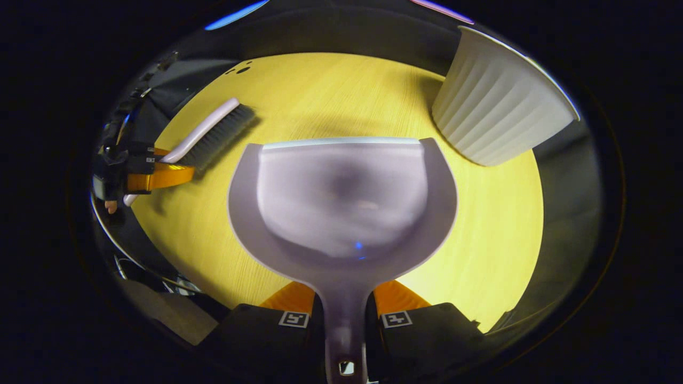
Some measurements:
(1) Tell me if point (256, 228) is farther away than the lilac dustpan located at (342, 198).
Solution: no
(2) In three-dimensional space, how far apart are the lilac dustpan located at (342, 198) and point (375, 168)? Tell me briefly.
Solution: I get 4.8 cm.
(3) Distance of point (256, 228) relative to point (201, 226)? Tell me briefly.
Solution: approx 14.2 cm
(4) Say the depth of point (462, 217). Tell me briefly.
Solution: It's roughly 19.2 cm from the lens.
